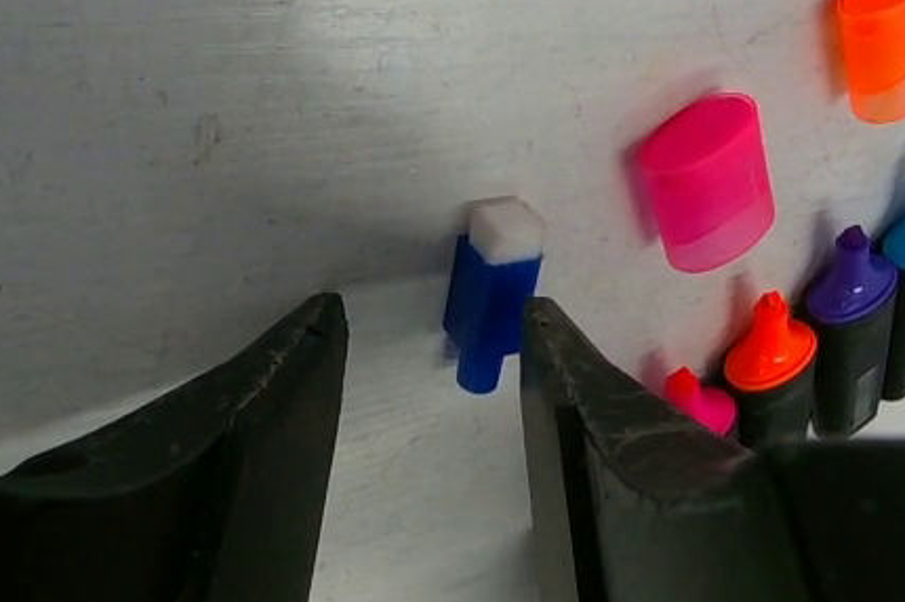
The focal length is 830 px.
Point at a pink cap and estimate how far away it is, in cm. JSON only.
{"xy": [706, 165], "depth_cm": 15.7}
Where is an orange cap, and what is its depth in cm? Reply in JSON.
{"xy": [897, 13], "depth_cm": 16.2}
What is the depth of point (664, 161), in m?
0.160
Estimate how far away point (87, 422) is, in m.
0.139
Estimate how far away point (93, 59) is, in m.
0.109
